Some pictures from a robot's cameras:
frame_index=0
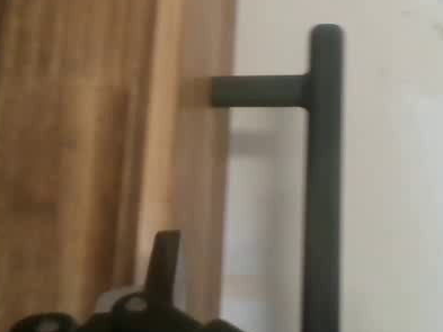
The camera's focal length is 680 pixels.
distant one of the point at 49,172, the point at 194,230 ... point at 194,230
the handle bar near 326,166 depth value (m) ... 0.267
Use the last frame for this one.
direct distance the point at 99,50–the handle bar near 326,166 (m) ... 0.100
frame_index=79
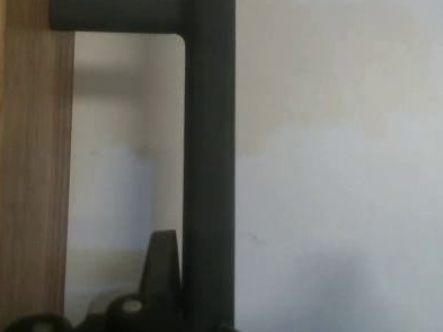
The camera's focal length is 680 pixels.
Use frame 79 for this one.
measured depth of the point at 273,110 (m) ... 0.270
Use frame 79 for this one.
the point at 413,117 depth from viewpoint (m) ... 0.274
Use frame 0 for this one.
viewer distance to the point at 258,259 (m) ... 0.333
